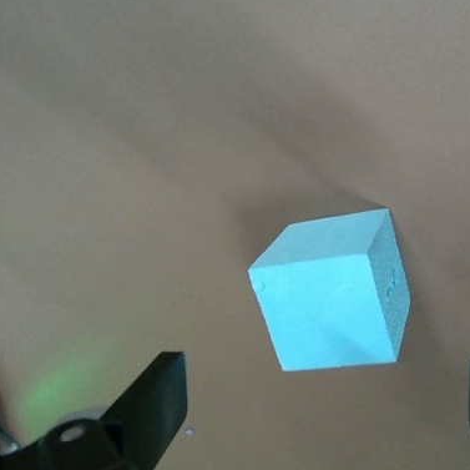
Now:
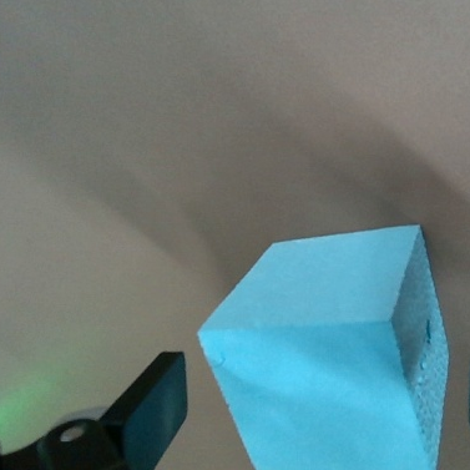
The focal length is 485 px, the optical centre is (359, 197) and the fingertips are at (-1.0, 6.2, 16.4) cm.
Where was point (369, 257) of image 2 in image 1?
[354, 226]
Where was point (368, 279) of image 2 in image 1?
[354, 239]
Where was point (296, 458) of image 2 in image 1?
[310, 354]
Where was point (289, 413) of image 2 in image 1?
[306, 322]
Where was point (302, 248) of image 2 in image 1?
[310, 225]
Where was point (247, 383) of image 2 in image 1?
[279, 303]
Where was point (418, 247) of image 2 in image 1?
[386, 220]
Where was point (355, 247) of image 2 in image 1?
[345, 222]
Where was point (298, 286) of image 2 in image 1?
[309, 246]
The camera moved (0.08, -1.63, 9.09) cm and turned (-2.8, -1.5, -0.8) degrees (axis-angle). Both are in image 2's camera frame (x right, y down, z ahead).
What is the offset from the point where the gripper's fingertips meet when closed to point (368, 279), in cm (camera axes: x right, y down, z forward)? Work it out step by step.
Same point in image 1: (354, 239)
Lens distortion: small
With the camera's turn undone = (354, 239) rotated by (2.8, 1.5, 0.8) degrees = (366, 215)
Parallax in y = 215 - 279 = -64 px
Pixels from centre = 215 - 197 = 18 px
Depth = (focal length * move down - pixels from centre * move ahead) / parallax = (485 * (-1.63) - 18 * 9.09) / (-64) = (-790.55 - 163.62) / (-64) = -954.17 / (-64) = 14.9 cm
Right of the camera = (x - centre x) * depth / focal length = (368 - 359) * 14.9 / 485 = 0.3 cm
Down from the camera = (y - centre y) * depth / focal length = (279 - 197) * 14.9 / 485 = 2.5 cm
Offset = (right, down, depth) - fingertips = (0.3, 2.5, 14.9) - (-1.0, 6.2, 16.4) = (1.3, -3.7, -1.5) cm
Between the fingers? no
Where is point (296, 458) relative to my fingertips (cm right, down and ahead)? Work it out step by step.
Same point in image 1: (310, 354)
Lens distortion: small
With the camera's turn undone = (310, 354) rotated by (2.8, 1.5, 0.8) degrees = (321, 327)
Parallax in y = 327 - 458 = -131 px
Pixels from centre = 327 - 197 = 130 px
Depth = (focal length * move down - pixels from centre * move ahead) / parallax = (485 * (-1.63) - 130 * 9.09) / (-131) = (-790.55 - 1181.7) / (-131) = -1972.25 / (-131) = 15.1 cm
Right of the camera = (x - centre x) * depth / focal length = (296 - 359) * 15.1 / 485 = -2.0 cm
Down from the camera = (y - centre y) * depth / focal length = (458 - 197) * 15.1 / 485 = 8.1 cm
Offset = (right, down, depth) - fingertips = (-2.0, 8.1, 15.1) - (-1.0, 6.2, 16.4) = (-1.0, 1.9, -1.3) cm
Between the fingers? maybe
